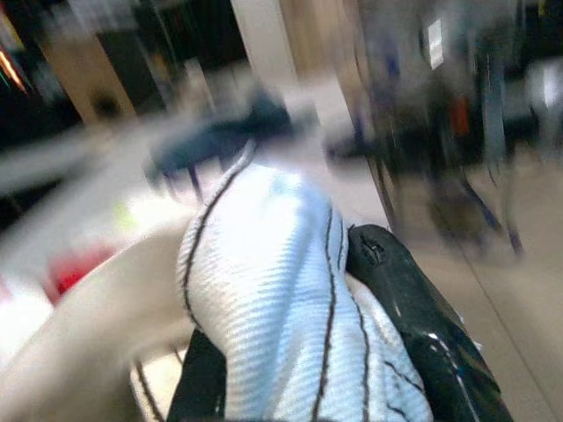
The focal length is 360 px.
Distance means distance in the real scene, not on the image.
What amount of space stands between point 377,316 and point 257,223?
0.087ft

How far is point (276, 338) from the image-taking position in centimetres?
5.4

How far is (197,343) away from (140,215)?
447mm

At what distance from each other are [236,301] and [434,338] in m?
0.033

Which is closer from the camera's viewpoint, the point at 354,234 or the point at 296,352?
the point at 296,352

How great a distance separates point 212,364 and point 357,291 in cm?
2.9

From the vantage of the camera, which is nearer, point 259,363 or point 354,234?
point 259,363

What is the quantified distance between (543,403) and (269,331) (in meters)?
1.057

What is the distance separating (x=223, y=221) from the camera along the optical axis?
62mm

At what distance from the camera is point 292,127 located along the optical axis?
726 mm

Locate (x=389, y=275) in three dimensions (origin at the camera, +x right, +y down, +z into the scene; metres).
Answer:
(0.020, 0.012, 0.068)

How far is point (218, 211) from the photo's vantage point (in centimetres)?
6.4

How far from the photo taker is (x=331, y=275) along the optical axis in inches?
2.42

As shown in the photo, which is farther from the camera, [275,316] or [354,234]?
[354,234]

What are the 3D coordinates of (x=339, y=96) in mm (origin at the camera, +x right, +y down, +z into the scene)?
(129, -270, 828)

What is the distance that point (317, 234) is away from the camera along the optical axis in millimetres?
65

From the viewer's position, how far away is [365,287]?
0.069 metres

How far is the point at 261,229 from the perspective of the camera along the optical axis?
0.061m

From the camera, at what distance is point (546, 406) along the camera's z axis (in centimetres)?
81.3

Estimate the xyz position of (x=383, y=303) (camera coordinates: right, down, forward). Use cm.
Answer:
(1.8, 1.7, 6.5)
